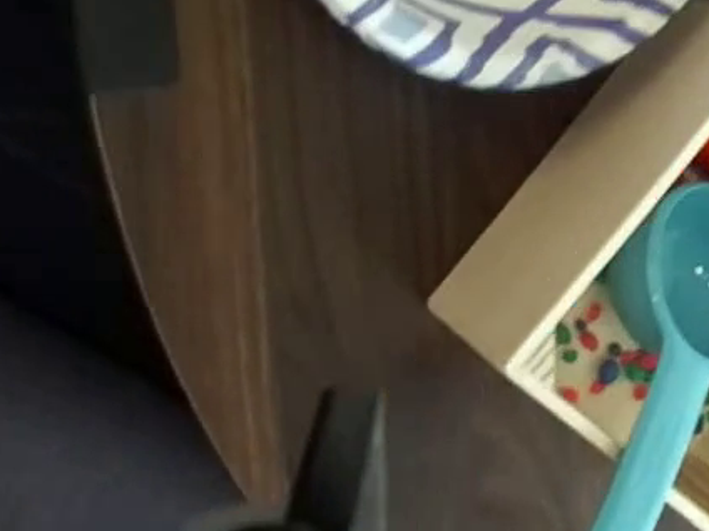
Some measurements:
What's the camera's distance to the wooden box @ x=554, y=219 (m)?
0.370 m

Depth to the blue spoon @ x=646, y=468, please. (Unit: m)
0.362 m

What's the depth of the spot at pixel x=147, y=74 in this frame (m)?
0.353 m

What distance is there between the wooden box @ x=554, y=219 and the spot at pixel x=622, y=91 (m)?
0.051 m

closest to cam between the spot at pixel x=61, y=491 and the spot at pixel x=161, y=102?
the spot at pixel x=161, y=102

